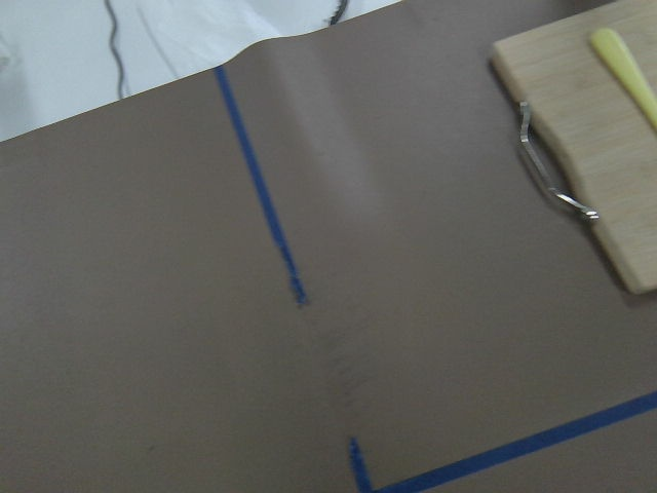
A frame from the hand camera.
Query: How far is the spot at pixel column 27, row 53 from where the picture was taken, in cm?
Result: approximately 64 cm
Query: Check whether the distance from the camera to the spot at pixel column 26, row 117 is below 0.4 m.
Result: no
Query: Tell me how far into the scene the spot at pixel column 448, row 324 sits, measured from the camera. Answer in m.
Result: approximately 0.36 m
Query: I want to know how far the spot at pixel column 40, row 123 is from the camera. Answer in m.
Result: approximately 0.60 m
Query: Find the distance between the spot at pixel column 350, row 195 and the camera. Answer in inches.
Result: approximately 16 in
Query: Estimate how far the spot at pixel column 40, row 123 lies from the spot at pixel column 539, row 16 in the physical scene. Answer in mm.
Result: approximately 585 mm
